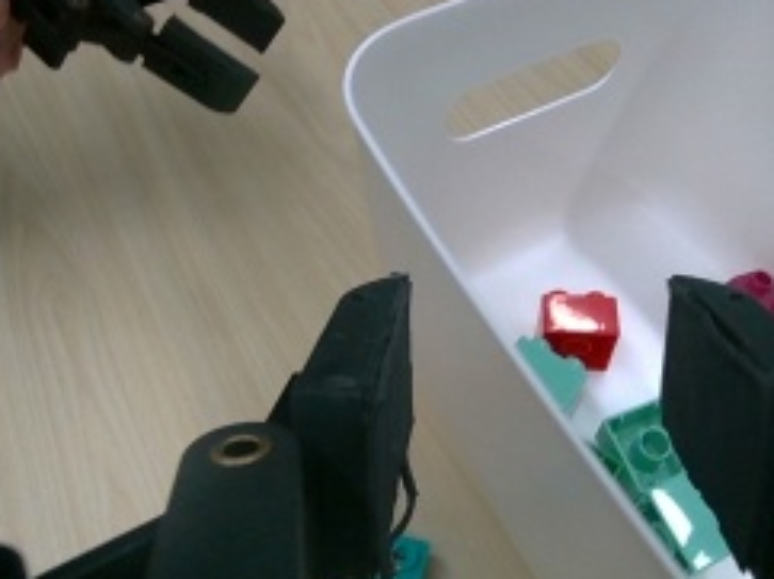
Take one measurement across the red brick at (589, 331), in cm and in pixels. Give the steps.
True span ≈ 3.2 cm
Opposite edges: (542, 331), (618, 331)
Span in pixels = 618 - 542 = 76 px
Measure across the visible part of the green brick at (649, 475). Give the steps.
True span ≈ 6.2 cm
Opposite edges: (621, 416), (696, 572)
Span in pixels = sqrt((696 - 621)^2 + (572 - 416)^2) = 173 px
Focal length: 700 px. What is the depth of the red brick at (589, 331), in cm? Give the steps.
Distance = focal length * true span / span in pixels = 700 * 3.2 / 76 = 29.5 cm
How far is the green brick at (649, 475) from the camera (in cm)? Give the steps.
Distance = focal length * true span / span in pixels = 700 * 6.2 / 173 = 25.1 cm
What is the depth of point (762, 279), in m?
0.309
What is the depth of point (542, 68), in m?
0.437
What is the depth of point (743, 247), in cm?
33.1
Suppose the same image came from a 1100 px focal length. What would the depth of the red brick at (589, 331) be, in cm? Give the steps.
Distance = focal length * true span / span in pixels = 1100 * 3.2 / 76 = 46.3 cm
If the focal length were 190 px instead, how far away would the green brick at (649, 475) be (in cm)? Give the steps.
Distance = focal length * true span / span in pixels = 190 * 6.2 / 173 = 6.8 cm
